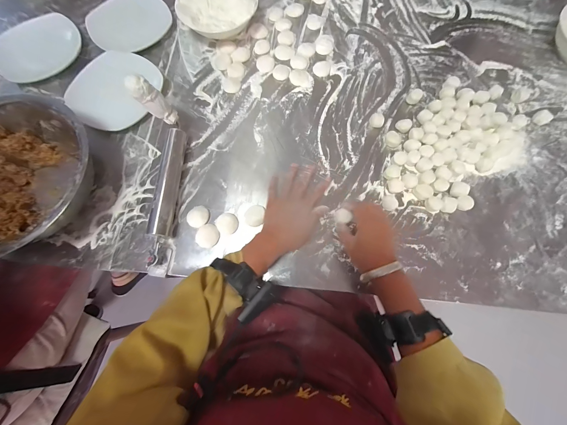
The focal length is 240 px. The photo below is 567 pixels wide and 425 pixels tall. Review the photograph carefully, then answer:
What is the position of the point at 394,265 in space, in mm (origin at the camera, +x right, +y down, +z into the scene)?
(158, 75, 342)

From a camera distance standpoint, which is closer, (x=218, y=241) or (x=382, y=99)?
(x=218, y=241)

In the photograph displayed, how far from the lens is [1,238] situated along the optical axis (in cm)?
42.4

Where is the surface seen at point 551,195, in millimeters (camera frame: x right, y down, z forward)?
(482, -30, 435)

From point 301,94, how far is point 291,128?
8.4cm

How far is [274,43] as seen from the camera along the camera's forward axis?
542 millimetres

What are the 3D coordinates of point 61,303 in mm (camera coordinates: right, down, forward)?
(-466, 190, 505)

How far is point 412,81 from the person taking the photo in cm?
51.1

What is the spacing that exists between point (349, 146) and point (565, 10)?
0.541m

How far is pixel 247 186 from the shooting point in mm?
455

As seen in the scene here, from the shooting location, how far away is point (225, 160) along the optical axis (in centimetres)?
47.1

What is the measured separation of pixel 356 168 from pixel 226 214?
258mm

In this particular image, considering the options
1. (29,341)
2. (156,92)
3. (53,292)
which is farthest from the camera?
(53,292)

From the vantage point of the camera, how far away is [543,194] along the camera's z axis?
17.17 inches

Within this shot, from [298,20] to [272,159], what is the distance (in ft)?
1.195

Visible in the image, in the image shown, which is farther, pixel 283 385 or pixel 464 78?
pixel 464 78

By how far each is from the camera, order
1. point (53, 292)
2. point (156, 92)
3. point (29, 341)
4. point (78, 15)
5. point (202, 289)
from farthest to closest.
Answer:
point (78, 15) > point (53, 292) > point (29, 341) > point (156, 92) > point (202, 289)

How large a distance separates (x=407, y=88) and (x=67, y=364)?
0.904 meters

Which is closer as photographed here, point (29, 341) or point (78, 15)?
point (29, 341)

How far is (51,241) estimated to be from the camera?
17.21 inches

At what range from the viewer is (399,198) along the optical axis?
44.1 cm

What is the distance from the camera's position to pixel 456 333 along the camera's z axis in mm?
1942

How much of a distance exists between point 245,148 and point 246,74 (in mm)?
180
